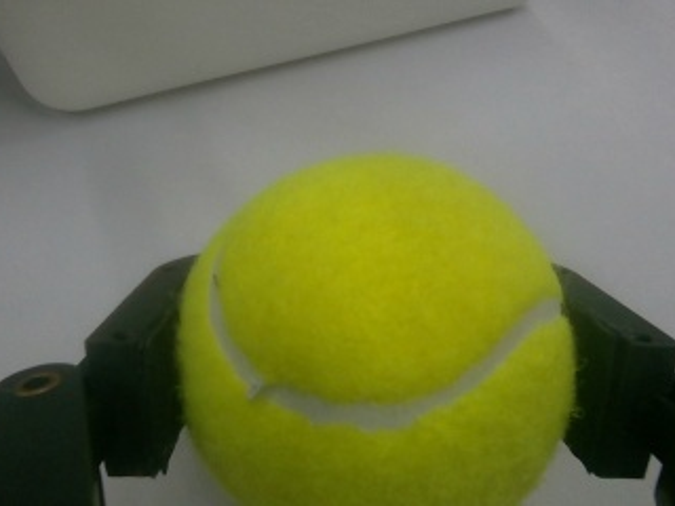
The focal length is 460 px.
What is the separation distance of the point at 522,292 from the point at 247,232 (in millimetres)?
43

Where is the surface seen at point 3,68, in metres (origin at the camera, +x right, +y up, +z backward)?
(-0.148, 0.082, -0.194)

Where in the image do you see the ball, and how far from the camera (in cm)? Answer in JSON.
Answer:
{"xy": [378, 338], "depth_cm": 6.3}

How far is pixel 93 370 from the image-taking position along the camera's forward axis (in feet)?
0.209

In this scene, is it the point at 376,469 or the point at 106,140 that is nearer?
the point at 376,469

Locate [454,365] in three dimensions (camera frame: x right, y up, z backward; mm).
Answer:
(16, -16, -64)

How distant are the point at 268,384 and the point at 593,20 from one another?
0.294m

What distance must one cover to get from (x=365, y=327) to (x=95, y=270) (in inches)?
4.28

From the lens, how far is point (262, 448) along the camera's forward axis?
2.48 inches

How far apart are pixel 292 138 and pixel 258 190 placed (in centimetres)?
3.2

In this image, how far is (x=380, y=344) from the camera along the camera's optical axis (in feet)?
0.207

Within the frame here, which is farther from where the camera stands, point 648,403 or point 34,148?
point 34,148

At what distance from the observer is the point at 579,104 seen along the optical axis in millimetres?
213

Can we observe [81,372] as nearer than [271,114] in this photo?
Yes

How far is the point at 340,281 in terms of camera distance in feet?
0.215

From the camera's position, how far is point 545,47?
0.242m

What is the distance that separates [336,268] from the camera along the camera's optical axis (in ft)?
0.217

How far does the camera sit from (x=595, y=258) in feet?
0.523
